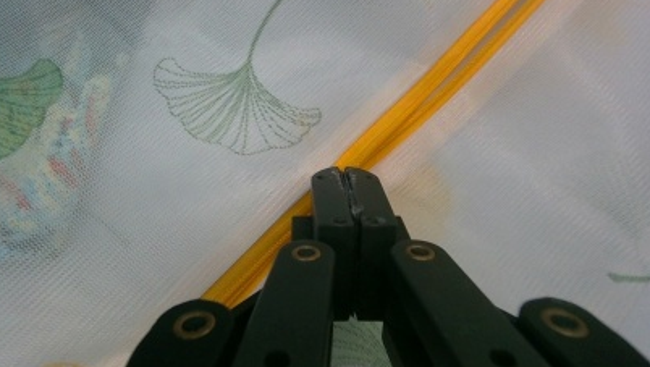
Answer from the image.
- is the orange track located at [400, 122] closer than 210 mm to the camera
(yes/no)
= Yes.
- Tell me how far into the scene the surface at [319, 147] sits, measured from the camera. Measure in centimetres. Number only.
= 11.8
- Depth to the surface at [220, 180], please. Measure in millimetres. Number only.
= 111
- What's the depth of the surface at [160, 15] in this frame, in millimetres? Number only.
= 124
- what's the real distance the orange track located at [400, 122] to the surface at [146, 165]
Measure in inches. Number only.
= 3.4
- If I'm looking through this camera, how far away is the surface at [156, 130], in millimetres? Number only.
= 114
